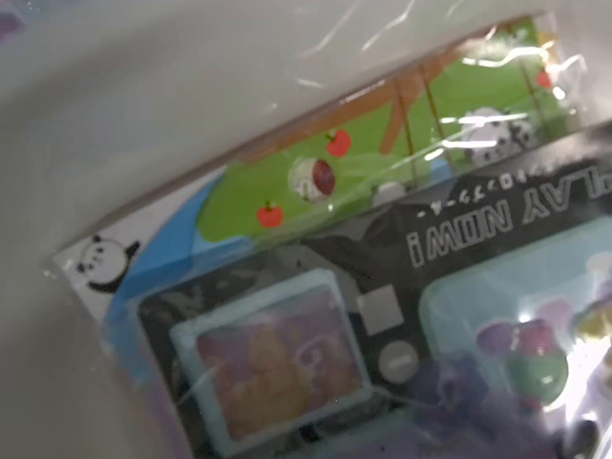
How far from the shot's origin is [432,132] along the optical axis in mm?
108

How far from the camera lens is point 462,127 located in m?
0.107

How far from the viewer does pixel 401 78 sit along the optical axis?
0.110 m

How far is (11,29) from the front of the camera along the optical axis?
0.186m

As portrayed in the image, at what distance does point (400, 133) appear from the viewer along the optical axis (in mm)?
109

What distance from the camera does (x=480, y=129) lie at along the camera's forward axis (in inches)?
4.19
